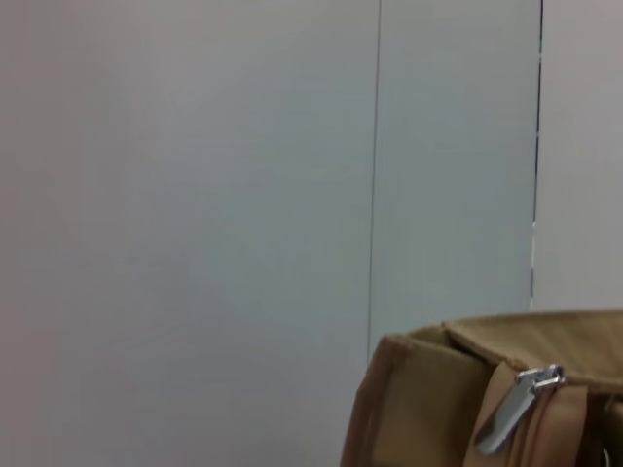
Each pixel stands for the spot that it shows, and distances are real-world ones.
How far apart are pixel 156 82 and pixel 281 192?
0.487 feet

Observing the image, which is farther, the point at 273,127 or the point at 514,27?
the point at 514,27

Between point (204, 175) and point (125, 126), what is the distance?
0.245ft

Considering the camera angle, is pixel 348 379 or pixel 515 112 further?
pixel 515 112

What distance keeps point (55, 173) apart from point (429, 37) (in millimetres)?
473

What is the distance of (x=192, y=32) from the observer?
46.2cm

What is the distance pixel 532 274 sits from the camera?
931 millimetres

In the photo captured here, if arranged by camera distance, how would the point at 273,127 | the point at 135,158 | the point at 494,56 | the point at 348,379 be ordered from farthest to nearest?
the point at 494,56 > the point at 348,379 > the point at 273,127 > the point at 135,158

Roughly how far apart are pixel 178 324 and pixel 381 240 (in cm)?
26.2

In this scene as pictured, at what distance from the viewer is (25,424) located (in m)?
0.392

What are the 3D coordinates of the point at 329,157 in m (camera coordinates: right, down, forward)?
(0.024, -0.077, 0.578)

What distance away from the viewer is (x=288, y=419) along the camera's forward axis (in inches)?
21.74

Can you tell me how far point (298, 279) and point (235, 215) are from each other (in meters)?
0.096

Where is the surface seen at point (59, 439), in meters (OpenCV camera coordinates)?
(-0.166, 0.138, 0.406)

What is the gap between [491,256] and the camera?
82.9 centimetres

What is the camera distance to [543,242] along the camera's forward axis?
2.997 feet

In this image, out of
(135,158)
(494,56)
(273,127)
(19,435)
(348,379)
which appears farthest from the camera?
(494,56)

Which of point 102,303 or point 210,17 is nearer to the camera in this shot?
point 102,303

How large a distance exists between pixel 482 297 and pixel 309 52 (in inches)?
17.16

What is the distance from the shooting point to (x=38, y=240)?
1.283 ft

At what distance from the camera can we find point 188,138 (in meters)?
0.464

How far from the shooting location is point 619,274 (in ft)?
2.756

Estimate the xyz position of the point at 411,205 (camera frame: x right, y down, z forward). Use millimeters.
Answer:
(122, -35, 682)
